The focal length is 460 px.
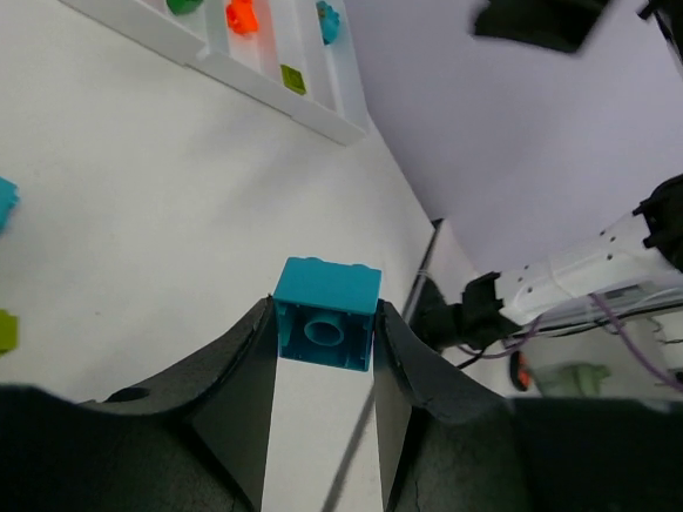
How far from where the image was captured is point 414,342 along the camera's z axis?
0.106 m

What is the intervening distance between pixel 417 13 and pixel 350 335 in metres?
0.722

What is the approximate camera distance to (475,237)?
0.918 metres

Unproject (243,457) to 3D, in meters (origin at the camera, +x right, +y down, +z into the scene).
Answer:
(-0.021, 0.043, 0.098)

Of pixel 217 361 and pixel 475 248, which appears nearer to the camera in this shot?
pixel 217 361

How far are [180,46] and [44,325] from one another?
0.963 ft

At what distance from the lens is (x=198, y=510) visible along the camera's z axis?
0.073 metres

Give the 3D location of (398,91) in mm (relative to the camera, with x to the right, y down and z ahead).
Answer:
(101, -291, 808)

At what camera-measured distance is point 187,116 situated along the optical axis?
1.501 ft

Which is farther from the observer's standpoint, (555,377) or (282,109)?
(555,377)

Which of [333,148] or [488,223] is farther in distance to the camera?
[488,223]

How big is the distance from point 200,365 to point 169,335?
0.304m

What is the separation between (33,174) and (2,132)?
0.033 meters

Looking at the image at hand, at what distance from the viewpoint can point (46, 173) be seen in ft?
1.086

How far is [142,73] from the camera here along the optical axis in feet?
1.408

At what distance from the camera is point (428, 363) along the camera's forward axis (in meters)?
0.092

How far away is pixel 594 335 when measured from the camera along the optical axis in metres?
1.039
